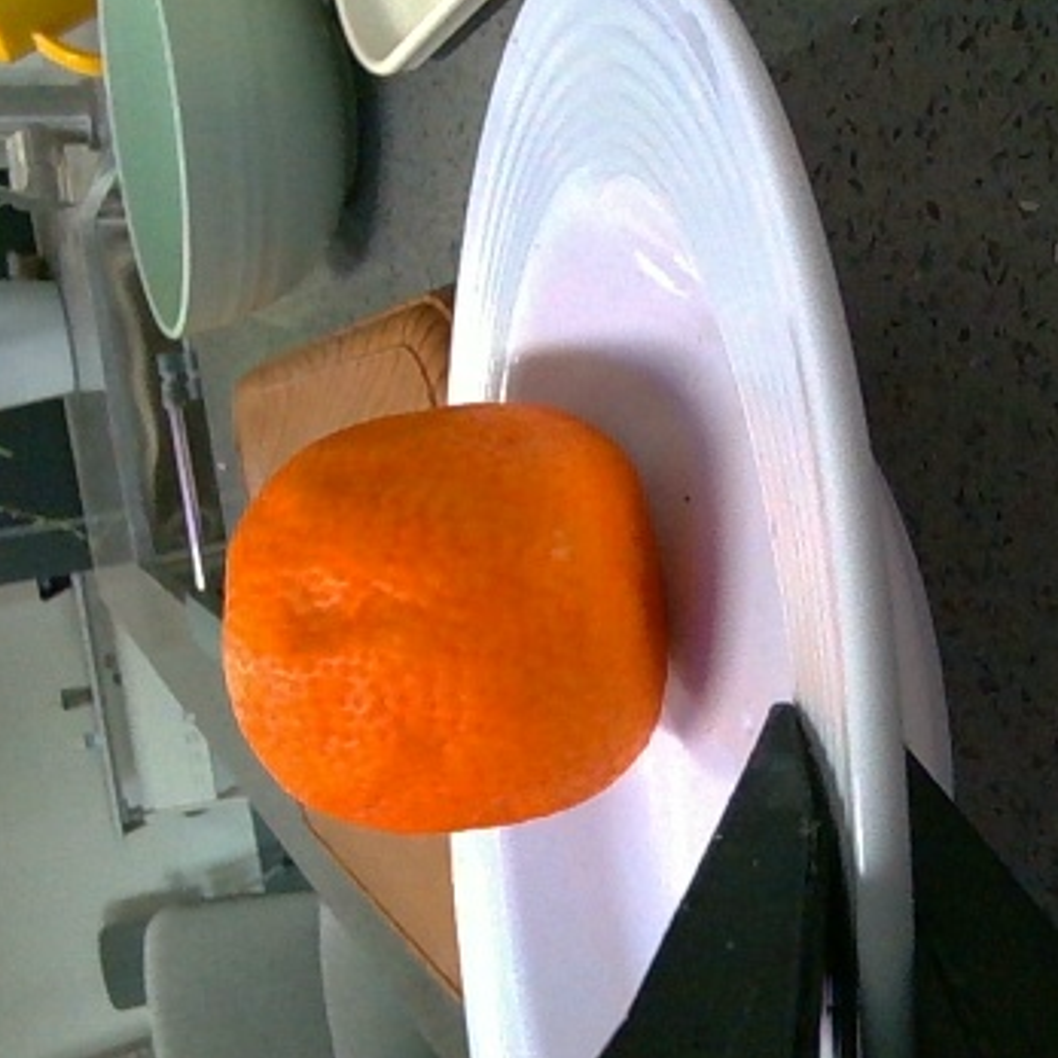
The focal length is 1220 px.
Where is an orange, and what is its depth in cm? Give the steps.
Location: (446, 617)
Endpoints: (222, 651), (663, 591)
Size in the image = sqrt((663 - 222)^2 + (651 - 591)^2) = 445 px
Physical size: about 6.2 cm
Depth = focal length * physical size / size in the image = 1220 * 6.2 / 445 = 17.0 cm
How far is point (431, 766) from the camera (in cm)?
16.2
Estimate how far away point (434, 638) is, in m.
0.158
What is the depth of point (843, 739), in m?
0.078
